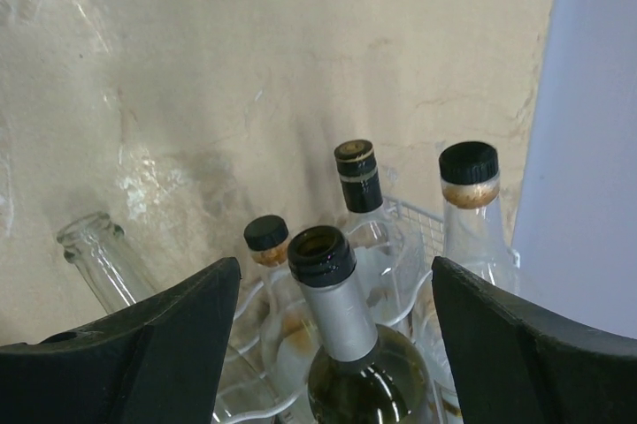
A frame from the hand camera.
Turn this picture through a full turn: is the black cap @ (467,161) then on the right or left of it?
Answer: right
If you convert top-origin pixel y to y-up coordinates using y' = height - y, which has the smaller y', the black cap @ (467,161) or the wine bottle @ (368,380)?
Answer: the wine bottle
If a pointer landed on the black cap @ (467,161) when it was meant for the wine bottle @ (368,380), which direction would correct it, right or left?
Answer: left
